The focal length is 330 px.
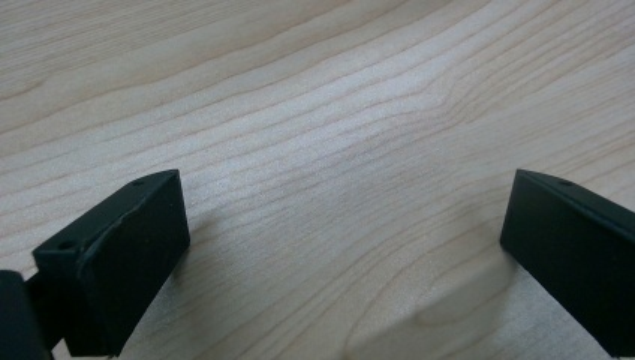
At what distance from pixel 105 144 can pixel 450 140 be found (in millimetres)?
127

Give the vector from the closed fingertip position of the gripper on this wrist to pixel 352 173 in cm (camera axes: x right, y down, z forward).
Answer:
(0.3, -0.4, 0.3)

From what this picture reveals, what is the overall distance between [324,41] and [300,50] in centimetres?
1.2

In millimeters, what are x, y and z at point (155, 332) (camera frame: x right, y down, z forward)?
(-46, 43, 92)

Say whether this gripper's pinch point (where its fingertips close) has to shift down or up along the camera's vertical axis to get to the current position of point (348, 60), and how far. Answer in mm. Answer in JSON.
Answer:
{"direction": "up", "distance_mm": 53}

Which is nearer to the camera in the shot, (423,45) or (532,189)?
(532,189)

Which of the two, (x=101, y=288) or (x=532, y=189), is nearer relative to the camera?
(x=101, y=288)

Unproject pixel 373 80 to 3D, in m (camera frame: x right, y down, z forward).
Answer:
(0.023, -0.041, 0.134)

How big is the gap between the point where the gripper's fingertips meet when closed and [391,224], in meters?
0.020

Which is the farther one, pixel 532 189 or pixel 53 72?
pixel 53 72

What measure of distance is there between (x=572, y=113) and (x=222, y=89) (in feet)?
0.459

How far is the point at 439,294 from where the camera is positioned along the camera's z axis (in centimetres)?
9.8

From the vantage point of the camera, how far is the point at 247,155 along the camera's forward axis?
0.386ft

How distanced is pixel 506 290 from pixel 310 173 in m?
0.072

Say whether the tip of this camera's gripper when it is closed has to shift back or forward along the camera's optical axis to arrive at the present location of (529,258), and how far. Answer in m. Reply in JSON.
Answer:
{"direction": "back", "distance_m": 0.029}

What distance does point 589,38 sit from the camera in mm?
147

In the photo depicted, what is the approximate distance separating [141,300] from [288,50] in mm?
111

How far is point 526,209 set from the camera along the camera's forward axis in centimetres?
8.2

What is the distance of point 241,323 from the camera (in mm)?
94

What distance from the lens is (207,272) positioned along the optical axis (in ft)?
0.327

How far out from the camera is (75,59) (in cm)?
13.6

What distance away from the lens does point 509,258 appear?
102 mm

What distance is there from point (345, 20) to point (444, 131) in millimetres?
70

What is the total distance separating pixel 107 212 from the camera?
0.066 meters

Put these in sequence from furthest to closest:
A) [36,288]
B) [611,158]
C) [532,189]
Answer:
[611,158] > [532,189] > [36,288]

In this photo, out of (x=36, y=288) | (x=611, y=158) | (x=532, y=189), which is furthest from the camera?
(x=611, y=158)

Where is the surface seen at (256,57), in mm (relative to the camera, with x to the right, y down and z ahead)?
(-26, -52, 138)
